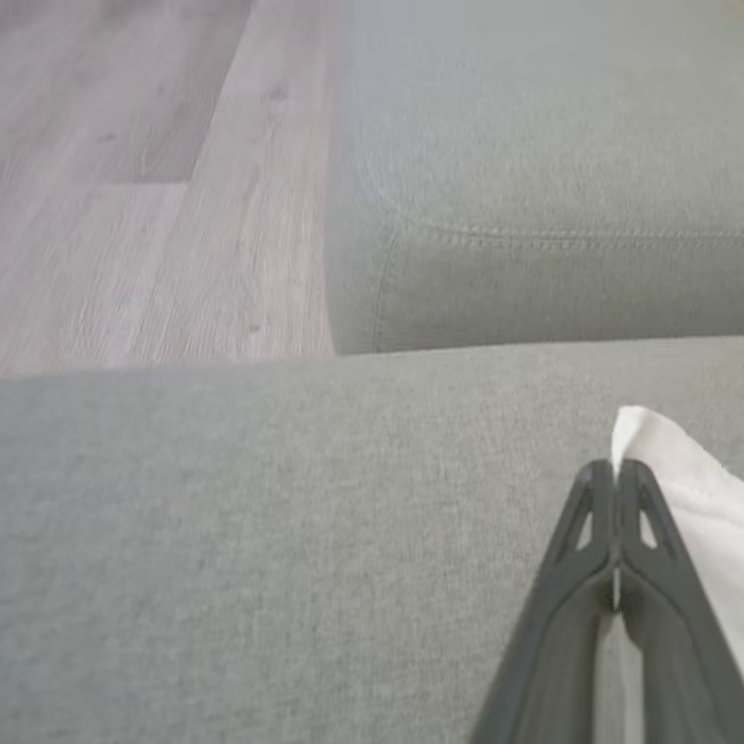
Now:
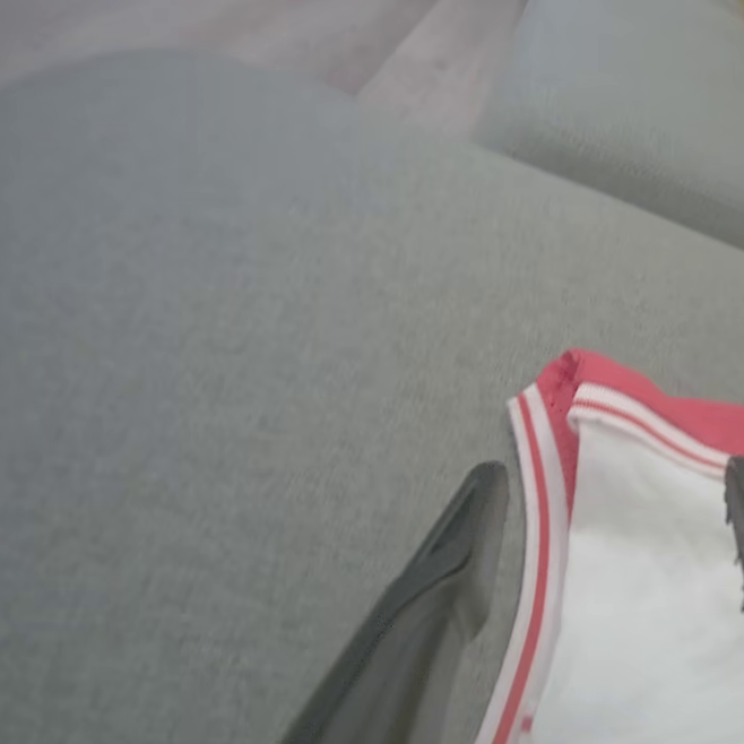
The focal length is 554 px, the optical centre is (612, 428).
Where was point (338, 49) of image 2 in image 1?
[152, 124]
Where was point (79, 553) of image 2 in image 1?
out of view
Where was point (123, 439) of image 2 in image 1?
out of view
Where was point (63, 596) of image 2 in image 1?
out of view
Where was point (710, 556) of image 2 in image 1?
out of view
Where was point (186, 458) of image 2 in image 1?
out of view
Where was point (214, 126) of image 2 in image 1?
out of view
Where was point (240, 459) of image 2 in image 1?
out of view
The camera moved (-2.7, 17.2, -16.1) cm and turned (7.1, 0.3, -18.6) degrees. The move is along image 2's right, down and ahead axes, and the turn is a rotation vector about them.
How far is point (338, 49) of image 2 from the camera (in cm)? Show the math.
In image 1: (152, 124)
Lens distortion: too large to triangulate
Depth by eye ≈ 114.7 cm
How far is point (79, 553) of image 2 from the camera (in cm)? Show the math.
In image 1: out of view, so can't triangulate
Depth by eye ≈ 13.5 cm
